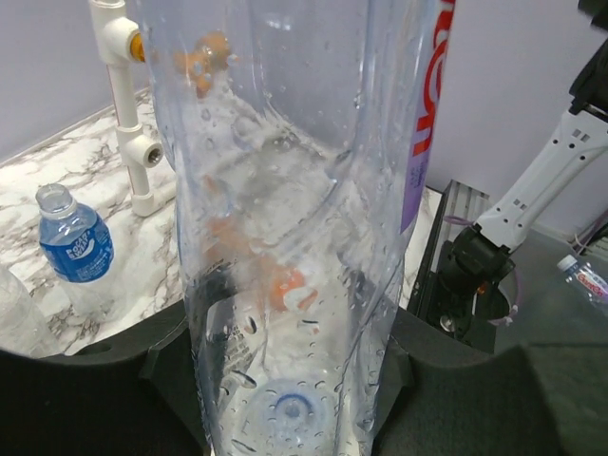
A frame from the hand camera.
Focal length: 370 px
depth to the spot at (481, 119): 29.4 in.
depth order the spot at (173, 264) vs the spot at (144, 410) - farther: The spot at (173, 264).
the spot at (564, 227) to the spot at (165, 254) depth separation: 9.0 in.
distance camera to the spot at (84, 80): 28.3 in.
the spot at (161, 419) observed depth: 2.9 in.
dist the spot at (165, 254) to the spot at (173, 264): 0.9 in.
